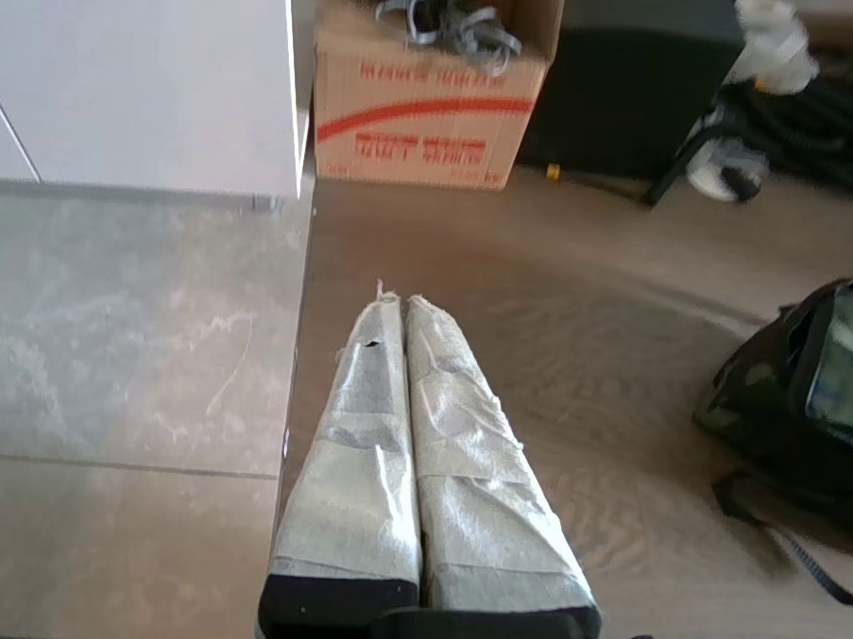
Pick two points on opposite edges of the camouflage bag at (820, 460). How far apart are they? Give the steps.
True size ≈ 33.9 cm
Opposite edges: (820, 288), (820, 584)
Size in the image = 584 - 288 = 296 px
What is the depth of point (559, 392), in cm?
81.6
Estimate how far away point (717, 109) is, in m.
1.025
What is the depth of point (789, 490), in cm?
71.8
